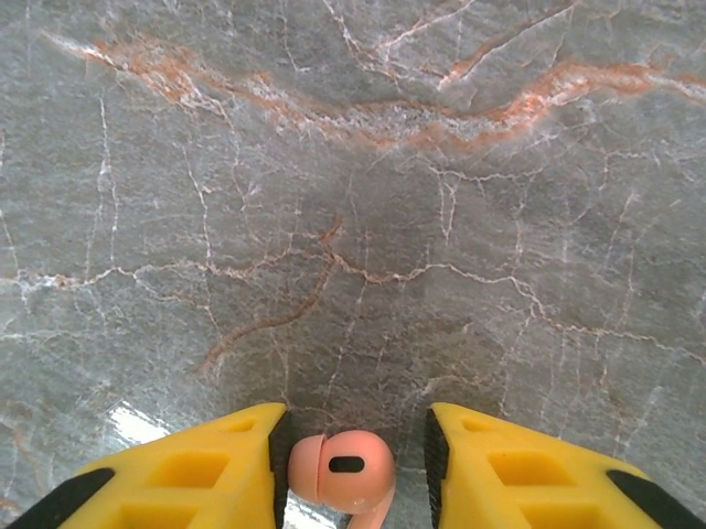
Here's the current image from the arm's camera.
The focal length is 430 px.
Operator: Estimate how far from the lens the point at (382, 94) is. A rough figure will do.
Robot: 0.09 m
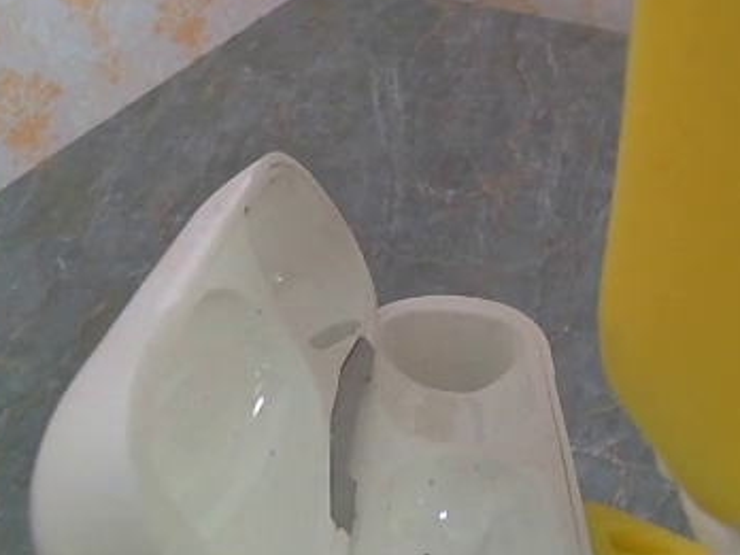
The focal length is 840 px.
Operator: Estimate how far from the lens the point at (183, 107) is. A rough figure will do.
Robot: 0.57 m
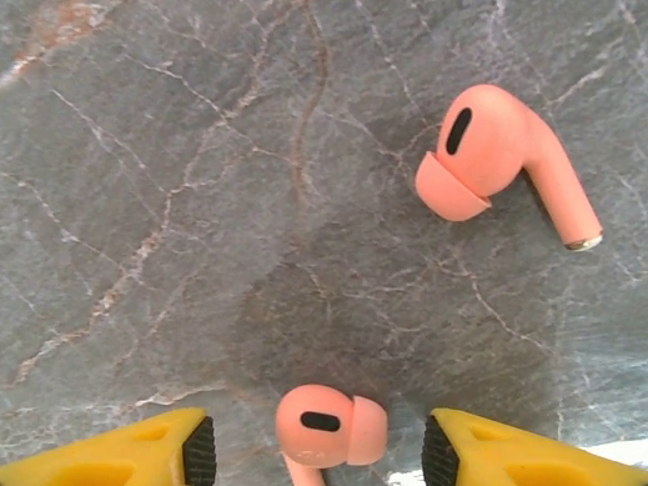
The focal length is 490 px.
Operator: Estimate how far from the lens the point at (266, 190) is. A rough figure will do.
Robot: 0.10 m
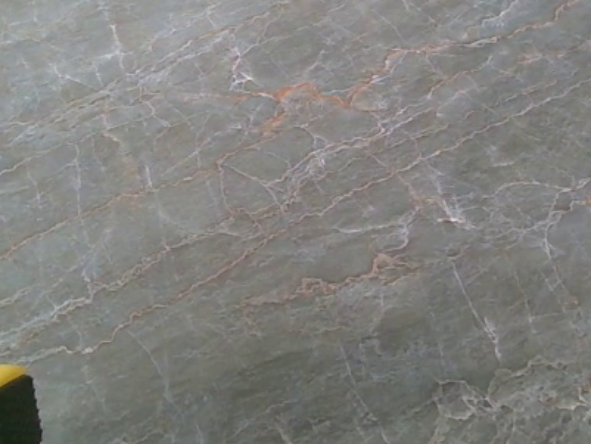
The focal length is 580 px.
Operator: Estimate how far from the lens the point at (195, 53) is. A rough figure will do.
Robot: 0.24 m
